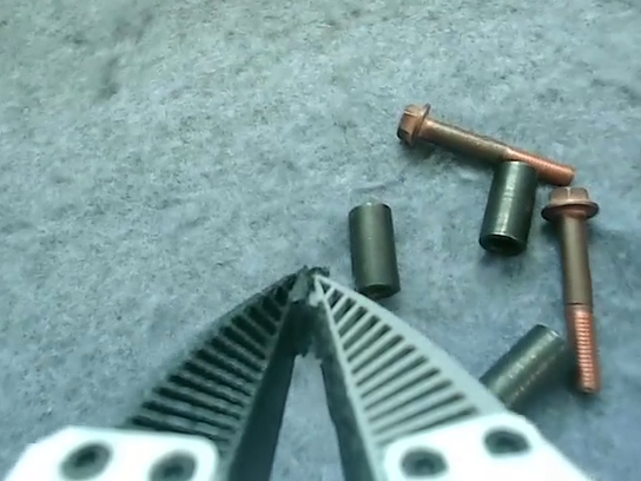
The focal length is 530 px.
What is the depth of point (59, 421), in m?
0.199
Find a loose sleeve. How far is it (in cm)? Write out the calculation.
Pixel: (375, 249)
Edges: (351, 253), (395, 248)
Apparent size = sqrt((395 - 351)^2 + (253 - 248)^2) = 44 px
Actual size: about 1.7 cm
Distance from the camera = focal length * actual size / apparent size = 530 * 1.7 / 44 = 20.5 cm
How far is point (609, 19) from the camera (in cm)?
26.2
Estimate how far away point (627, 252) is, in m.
0.208
